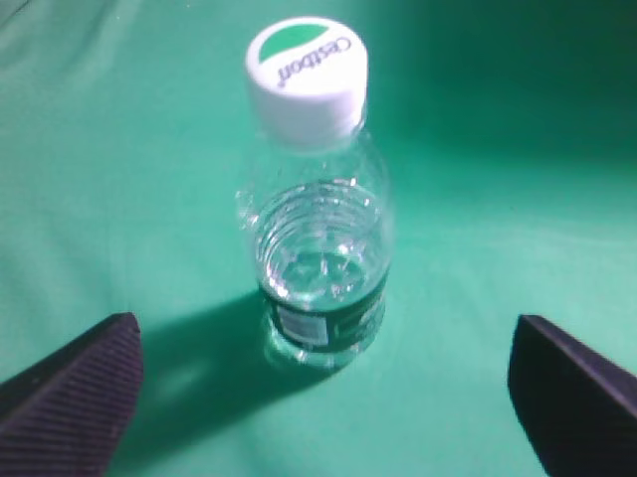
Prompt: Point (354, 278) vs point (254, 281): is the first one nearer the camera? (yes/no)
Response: Yes.

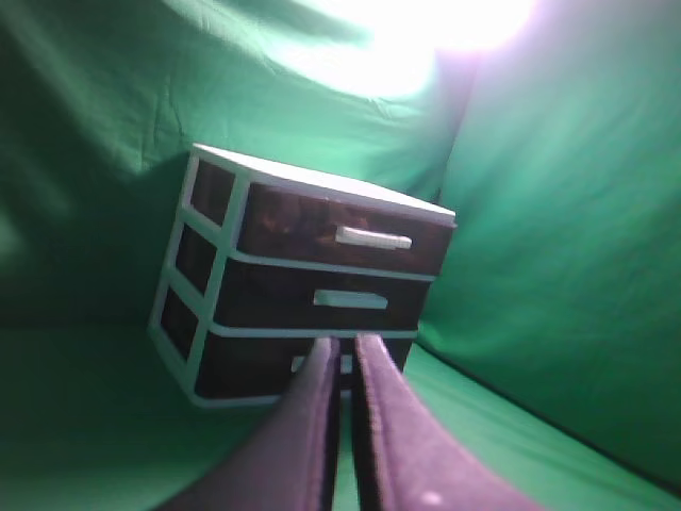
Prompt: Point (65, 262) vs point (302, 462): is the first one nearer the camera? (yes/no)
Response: No.

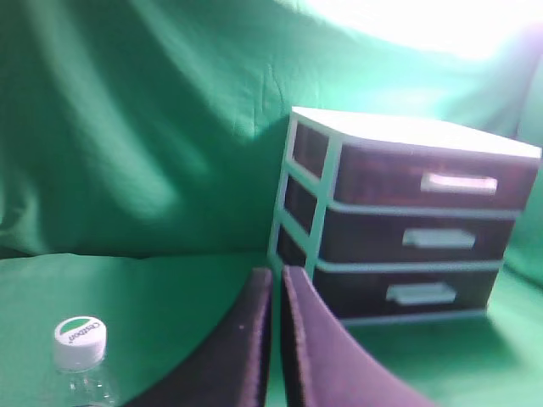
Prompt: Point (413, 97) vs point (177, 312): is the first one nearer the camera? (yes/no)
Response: No.

